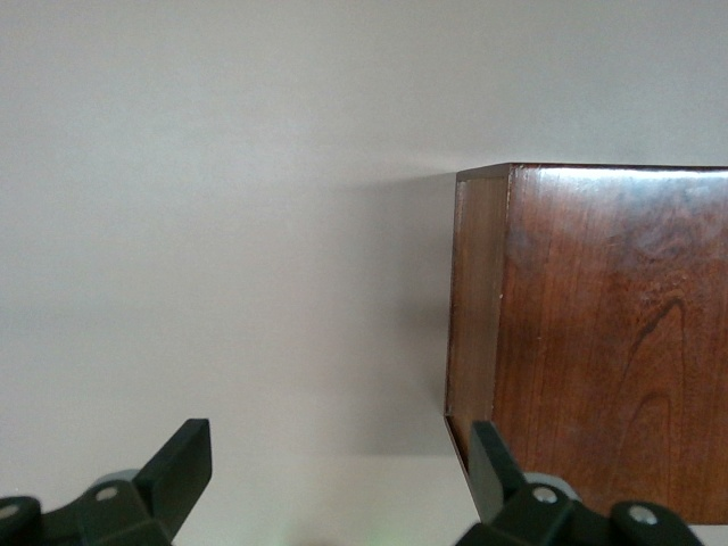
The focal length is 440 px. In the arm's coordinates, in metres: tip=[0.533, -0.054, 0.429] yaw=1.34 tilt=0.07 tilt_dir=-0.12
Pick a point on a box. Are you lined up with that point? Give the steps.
Box: at (603, 340)
Going straight down, the gripper lands at: (357, 273)
Offset right in the image ≈ 0.224 m
Offset up in the image ≈ -0.035 m
Image right, in the arm's axes = (cos(yaw), sin(yaw)) = (cos(1.34), sin(1.34)) = (0.229, 0.973)
Image up, in the arm's axes = (-sin(yaw), cos(yaw)) = (-0.973, 0.229)
Move = offset right · image right + offset up · image up = 0.224 · (0.229, 0.973) + (-0.035) · (-0.973, 0.229) = (0.085, 0.210) m
Goal = tip + move = (0.533, -0.054) + (0.085, 0.210) = (0.618, 0.156) m
Length of the move = √(0.085² + 0.210²) = 0.227 m
Lined up (within 0.02 m)? 0.227 ≥ 0.02, so no
